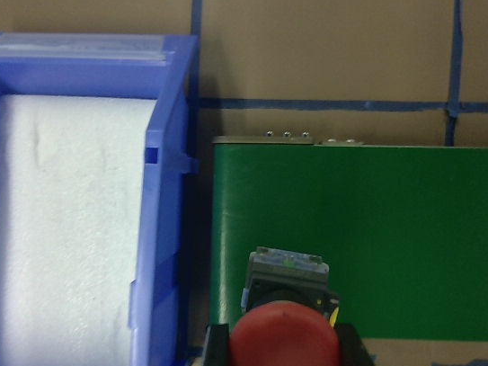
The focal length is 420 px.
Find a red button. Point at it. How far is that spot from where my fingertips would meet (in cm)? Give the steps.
Where the fingertips would meet: pixel (280, 350), depth ≈ 16.0 cm
Red button: pixel (284, 345), depth ≈ 13.7 cm
Ahead = object depth − fingertip depth = 13.7 − 16.0 = -2.3 cm
Right of the fingertips ≈ 0.0 cm
Down from the fingertips ≈ -1.0 cm
Distance = √(ahead² + right² + down²) = √((-2.3)² + 0.0² + (-1.0)²) = 2.5 cm
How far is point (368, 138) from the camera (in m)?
0.392
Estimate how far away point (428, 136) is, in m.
0.389
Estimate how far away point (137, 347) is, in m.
0.266
